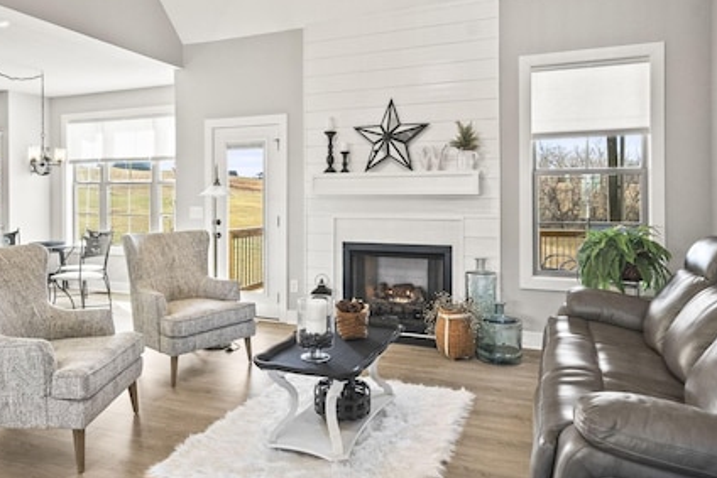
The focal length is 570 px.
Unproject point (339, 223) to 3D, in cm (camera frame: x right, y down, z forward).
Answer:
(-19, -15, 530)

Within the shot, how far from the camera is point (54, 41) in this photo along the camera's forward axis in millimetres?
4744

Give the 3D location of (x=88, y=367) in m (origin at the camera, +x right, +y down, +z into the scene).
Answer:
(-1.25, 0.59, 2.62)

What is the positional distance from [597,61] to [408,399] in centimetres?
293

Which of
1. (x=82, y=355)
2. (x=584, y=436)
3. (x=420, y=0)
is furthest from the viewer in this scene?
(x=420, y=0)

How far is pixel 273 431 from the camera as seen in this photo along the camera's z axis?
2.86 meters

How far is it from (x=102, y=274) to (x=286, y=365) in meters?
4.23

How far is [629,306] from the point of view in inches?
135

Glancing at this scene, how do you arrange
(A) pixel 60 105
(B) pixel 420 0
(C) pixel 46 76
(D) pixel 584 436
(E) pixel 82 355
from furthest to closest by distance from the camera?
1. (A) pixel 60 105
2. (C) pixel 46 76
3. (B) pixel 420 0
4. (E) pixel 82 355
5. (D) pixel 584 436

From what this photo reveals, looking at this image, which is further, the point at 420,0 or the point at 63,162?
the point at 63,162

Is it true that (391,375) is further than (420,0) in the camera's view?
No

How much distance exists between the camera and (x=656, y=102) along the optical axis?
427cm

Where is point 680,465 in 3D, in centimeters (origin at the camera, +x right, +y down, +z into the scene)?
(83, 58, 157)

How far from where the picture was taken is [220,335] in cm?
400

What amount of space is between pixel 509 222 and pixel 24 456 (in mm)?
3656

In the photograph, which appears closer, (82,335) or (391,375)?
(82,335)

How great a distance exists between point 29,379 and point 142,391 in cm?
119

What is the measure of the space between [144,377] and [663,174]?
4032 millimetres

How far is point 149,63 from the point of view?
5552mm

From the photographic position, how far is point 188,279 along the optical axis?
438 centimetres

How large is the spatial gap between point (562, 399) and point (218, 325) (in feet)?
8.24

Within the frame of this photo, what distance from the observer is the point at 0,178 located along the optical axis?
7306 mm

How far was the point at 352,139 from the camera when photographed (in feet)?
16.9
